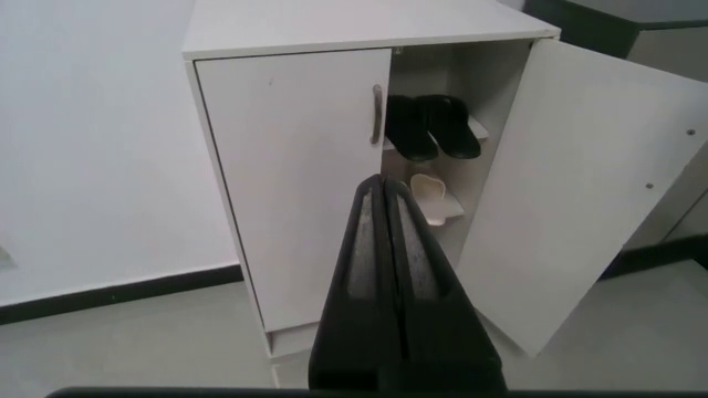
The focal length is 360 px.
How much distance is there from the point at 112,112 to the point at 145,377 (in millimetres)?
564

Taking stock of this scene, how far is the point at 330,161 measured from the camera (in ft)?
1.628

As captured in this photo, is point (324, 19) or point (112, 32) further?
point (112, 32)

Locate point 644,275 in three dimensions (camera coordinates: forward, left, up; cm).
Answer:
(105.7, -86.5, -21.4)

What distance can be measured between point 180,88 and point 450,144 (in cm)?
46.6

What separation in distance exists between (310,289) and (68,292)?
2.054 feet

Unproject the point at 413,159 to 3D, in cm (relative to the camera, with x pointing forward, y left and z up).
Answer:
(55.3, -9.3, 6.7)

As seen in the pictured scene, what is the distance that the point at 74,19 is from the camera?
0.526 meters

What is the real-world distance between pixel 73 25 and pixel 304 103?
1.301 feet

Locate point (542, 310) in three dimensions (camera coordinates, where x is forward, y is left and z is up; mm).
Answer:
(630, -335, -187)

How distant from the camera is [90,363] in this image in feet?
2.655

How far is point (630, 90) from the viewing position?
412mm

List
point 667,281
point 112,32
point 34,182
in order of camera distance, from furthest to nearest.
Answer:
point 667,281
point 34,182
point 112,32

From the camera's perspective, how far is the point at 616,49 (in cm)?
52.0

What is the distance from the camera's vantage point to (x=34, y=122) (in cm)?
60.0

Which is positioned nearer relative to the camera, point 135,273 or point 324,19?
point 324,19

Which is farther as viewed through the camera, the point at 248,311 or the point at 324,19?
the point at 248,311

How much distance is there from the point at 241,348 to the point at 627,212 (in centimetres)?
79.7

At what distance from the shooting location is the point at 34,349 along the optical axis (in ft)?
2.703

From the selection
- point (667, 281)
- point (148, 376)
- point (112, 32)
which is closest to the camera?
point (112, 32)

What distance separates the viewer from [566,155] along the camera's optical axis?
49.8 centimetres

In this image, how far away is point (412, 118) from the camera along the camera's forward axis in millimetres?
622

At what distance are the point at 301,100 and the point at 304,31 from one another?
0.075 m
